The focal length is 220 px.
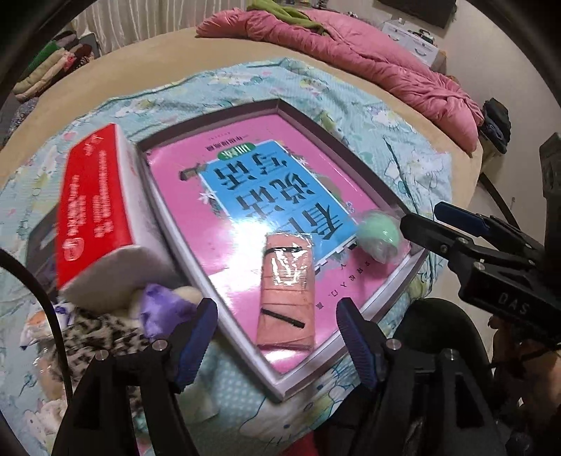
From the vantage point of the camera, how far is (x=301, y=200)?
228 millimetres

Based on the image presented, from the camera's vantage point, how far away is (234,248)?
0.191 m

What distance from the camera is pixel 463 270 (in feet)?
0.260

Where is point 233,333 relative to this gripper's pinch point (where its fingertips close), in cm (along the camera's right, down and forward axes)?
(-3.1, 2.6, 0.7)

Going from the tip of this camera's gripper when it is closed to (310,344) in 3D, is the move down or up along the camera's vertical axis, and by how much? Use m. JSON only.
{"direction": "down", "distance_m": 0.043}

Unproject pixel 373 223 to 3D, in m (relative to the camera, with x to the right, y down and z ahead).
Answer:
(0.090, -0.021, 0.190)

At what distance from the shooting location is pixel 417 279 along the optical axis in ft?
0.750

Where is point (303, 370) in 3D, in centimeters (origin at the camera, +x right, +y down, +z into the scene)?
(1.9, 9.5, 14.4)

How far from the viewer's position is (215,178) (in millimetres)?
223

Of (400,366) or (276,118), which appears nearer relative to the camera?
(400,366)

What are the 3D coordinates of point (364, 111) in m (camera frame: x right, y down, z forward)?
(0.173, -0.270, 0.348)

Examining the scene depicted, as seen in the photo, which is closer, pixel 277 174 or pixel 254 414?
pixel 254 414

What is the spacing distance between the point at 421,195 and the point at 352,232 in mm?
166

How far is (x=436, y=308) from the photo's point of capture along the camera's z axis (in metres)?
0.198

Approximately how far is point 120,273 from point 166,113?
323mm

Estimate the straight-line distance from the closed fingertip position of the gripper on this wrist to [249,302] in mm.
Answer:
50

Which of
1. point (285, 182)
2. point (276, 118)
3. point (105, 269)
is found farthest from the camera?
point (276, 118)

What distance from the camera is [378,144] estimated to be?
0.308 m

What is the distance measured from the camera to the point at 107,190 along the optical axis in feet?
0.366

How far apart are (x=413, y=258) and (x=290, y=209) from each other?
151 mm

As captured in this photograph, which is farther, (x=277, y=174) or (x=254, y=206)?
(x=277, y=174)

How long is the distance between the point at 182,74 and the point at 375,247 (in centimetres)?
56.7

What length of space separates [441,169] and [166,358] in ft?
1.441

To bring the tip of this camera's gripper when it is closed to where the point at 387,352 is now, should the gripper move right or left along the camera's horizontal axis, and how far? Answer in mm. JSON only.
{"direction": "right", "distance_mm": 43}

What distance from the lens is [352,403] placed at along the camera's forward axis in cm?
16.7

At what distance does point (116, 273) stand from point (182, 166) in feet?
0.531

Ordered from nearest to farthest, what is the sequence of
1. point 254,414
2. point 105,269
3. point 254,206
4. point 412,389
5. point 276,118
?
point 412,389
point 105,269
point 254,414
point 254,206
point 276,118
